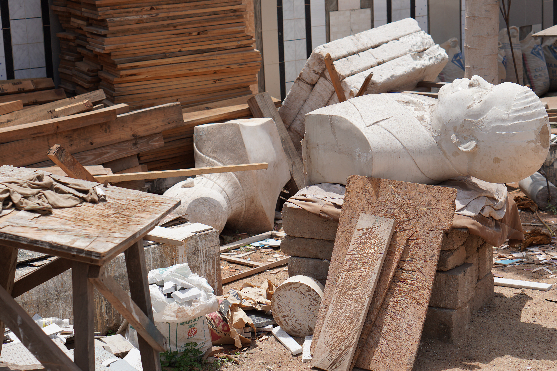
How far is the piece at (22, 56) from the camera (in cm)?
967.0
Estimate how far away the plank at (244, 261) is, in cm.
670.8
